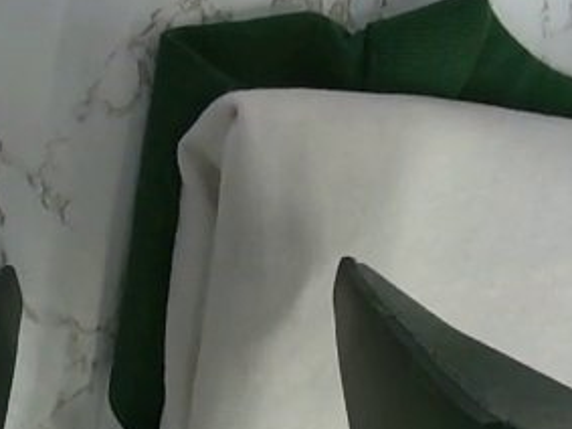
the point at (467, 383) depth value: 93 mm
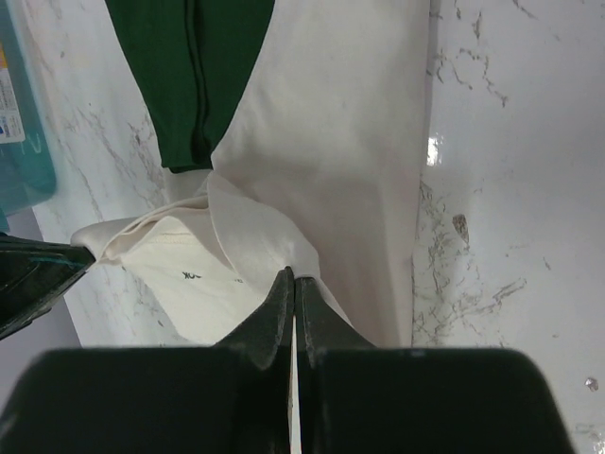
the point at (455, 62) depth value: 167 mm
